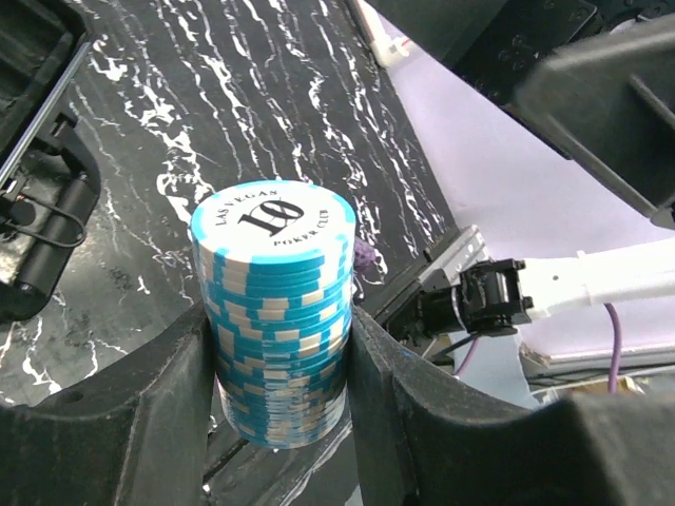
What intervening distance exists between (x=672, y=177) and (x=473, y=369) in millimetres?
594

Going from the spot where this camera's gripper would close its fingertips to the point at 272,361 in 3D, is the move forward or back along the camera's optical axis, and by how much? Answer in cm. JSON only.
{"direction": "back", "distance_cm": 3.8}

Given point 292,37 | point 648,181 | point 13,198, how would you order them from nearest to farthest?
point 648,181
point 13,198
point 292,37

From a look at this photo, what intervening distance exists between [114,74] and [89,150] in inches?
3.35

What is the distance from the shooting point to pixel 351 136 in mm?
659

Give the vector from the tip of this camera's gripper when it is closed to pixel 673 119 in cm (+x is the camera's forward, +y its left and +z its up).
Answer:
(0.1, -12.0, 6.0)

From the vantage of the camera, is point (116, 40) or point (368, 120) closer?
point (116, 40)

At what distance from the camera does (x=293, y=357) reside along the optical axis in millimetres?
110

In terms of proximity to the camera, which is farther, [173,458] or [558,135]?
[558,135]

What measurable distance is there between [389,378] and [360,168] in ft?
1.914

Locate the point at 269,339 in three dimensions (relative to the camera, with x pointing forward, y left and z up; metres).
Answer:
(0.106, 0.016, -0.021)

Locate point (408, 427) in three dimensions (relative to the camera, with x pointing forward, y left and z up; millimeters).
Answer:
(72, -11, -27)

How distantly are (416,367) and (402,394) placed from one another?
0.052 feet

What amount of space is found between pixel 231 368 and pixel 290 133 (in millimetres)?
474

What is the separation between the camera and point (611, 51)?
12.7 cm

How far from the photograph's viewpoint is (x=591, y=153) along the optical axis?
0.150 metres

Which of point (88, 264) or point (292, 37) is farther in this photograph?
point (292, 37)

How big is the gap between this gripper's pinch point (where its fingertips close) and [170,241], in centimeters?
27.0

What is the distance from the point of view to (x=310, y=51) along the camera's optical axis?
2.104ft

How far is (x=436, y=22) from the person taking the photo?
0.207 m

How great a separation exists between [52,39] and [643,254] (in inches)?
22.88

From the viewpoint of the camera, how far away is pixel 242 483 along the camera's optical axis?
0.373 meters

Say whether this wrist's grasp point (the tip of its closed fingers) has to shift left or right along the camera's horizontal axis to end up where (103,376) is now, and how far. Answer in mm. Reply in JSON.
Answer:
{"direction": "left", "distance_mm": 25}

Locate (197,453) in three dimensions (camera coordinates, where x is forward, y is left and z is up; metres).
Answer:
(0.106, 0.034, -0.049)

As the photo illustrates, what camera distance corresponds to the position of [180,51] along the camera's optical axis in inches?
17.97

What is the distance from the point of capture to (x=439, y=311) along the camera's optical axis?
0.621 metres

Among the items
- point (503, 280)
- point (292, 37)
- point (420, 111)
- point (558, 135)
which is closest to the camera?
point (558, 135)
